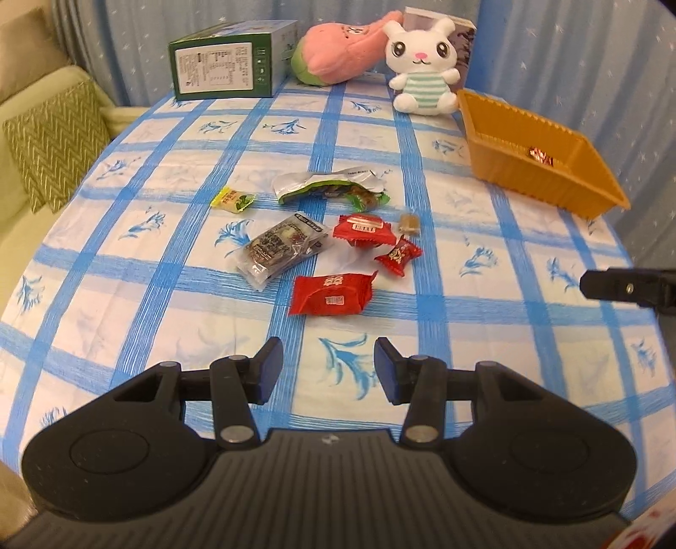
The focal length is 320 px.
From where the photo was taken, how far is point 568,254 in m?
0.31

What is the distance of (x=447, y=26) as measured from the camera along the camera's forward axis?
15.75 inches

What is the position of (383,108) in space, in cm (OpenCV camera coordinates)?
(9.3, -28.0, 50.0)

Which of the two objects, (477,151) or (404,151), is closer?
(477,151)

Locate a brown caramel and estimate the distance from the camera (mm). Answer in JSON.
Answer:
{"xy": [408, 221], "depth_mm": 311}

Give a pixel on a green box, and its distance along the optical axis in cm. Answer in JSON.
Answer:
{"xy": [224, 64], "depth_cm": 45.7}

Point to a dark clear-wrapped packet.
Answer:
(282, 246)

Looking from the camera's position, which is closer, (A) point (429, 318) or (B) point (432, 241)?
(A) point (429, 318)

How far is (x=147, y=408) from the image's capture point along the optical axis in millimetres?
62

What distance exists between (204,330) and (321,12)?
83.1 cm

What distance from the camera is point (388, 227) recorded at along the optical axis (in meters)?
0.26

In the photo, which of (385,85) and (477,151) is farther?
(385,85)

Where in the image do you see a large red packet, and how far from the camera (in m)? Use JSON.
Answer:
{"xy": [332, 292], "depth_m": 0.235}

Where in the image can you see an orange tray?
(582, 181)

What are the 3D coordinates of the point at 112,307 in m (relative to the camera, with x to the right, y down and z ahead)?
(-0.200, 0.036, 0.238)

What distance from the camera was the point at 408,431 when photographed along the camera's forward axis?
0.06 metres

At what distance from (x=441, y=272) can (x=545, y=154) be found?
14.06 inches

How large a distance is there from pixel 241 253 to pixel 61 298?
0.678 feet

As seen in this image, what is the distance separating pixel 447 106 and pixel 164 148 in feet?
1.48

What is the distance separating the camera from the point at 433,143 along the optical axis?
0.43m

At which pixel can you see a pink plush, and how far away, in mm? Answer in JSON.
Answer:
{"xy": [338, 46], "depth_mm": 482}

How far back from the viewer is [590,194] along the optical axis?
0.31 m

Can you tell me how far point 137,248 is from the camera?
28.3 cm
